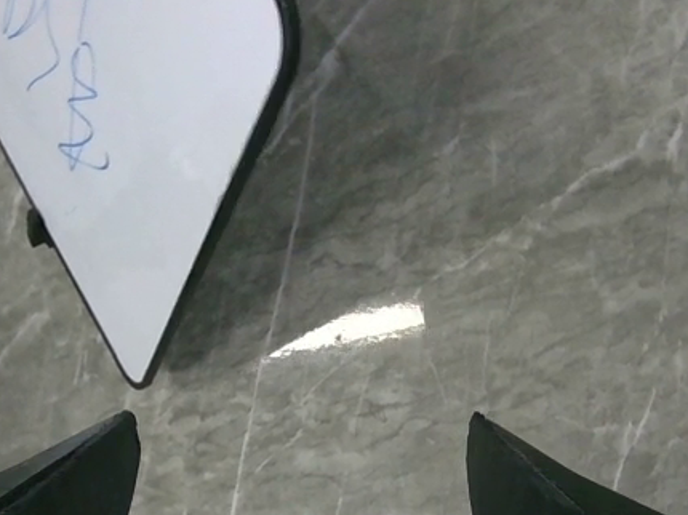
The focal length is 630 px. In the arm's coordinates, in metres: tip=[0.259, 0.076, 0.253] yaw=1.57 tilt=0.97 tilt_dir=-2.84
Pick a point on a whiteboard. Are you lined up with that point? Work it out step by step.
Whiteboard: at (149, 117)
Going straight down, the gripper lands at: (484, 395)
Error right in the image: about -0.133 m
Error up in the image: about 0.138 m
Image right, in the arm's axes = (cos(yaw), sin(yaw)) = (cos(1.57), sin(1.57)) = (0.001, 1.000)
Image up, in the arm's axes = (-sin(yaw), cos(yaw)) = (-1.000, 0.001)
Move = error right * image right + error up * image up = -0.133 * (0.001, 1.000) + 0.138 * (-1.000, 0.001) = (-0.138, -0.133) m
Goal = tip + move = (0.259, 0.076) + (-0.138, -0.133) = (0.121, -0.057) m
Distance to move = sqrt((-0.138)^2 + (-0.133)^2) = 0.192 m
Lined up (within 0.02 m)? 0.192 >= 0.02, so no
